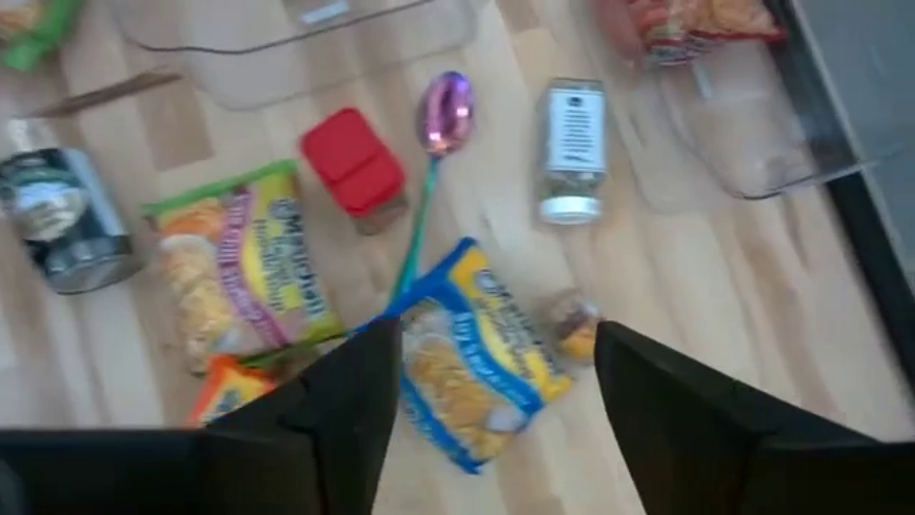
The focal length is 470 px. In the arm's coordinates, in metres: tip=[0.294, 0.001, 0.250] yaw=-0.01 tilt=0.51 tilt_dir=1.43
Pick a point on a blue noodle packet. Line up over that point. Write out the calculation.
Blue noodle packet: pixel (472, 364)
Going straight down, the gripper lands at: (451, 331)
Gap right in the picture ≈ 0.015 m
Gap up in the picture ≈ -0.023 m
Picture right, in the arm's axes = (cos(yaw), sin(yaw)) = (cos(-0.01), sin(-0.01)) = (1.000, -0.010)
Picture up, in the arm's axes = (-sin(yaw), cos(yaw)) = (0.010, 1.000)
Move = gap right × picture right + gap up × picture up = 0.015 × (1.000, -0.010) + (-0.023) × (0.010, 1.000) = (0.015, -0.023) m
New position = tip + move = (0.294, 0.001) + (0.015, -0.023) = (0.309, -0.022) m
Distance to move = √(0.015² + (-0.023)²) = 0.027 m
Lined up before moving (within 0.02 m)? 0.027 ≥ 0.02, so no
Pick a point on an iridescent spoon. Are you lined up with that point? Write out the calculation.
Iridescent spoon: pixel (432, 149)
Going straight down, the gripper lands at: (451, 331)
Gap right in the picture ≈ -0.014 m
Gap up in the picture ≈ 0.145 m
Picture right, in the arm's axes = (cos(yaw), sin(yaw)) = (cos(-0.01), sin(-0.01)) = (1.000, -0.010)
Picture up, in the arm's axes = (-sin(yaw), cos(yaw)) = (0.010, 1.000)
Move = gap right × picture right + gap up × picture up = -0.014 × (1.000, -0.010) + 0.145 × (0.010, 1.000) = (-0.013, 0.145) m
New position = tip + move = (0.294, 0.001) + (-0.013, 0.145) = (0.281, 0.146) m
Distance to move = √((-0.013)² + 0.145²) = 0.146 m
Lined up (within 0.02 m)? 0.146 ≥ 0.02, so no
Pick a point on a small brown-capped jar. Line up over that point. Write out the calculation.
Small brown-capped jar: pixel (575, 328)
Going straight down, the gripper lands at: (451, 331)
Gap right in the picture ≈ 0.092 m
Gap up in the picture ≈ 0.002 m
Picture right, in the arm's axes = (cos(yaw), sin(yaw)) = (cos(-0.01), sin(-0.01)) = (1.000, -0.010)
Picture up, in the arm's axes = (-sin(yaw), cos(yaw)) = (0.010, 1.000)
Move = gap right × picture right + gap up × picture up = 0.092 × (1.000, -0.010) + 0.002 × (0.010, 1.000) = (0.092, 0.001) m
New position = tip + move = (0.294, 0.001) + (0.092, 0.001) = (0.386, 0.002) m
Distance to move = √(0.092² + 0.001²) = 0.092 m
Lined up before moving (within 0.02 m)? 0.092 ≥ 0.02, so no
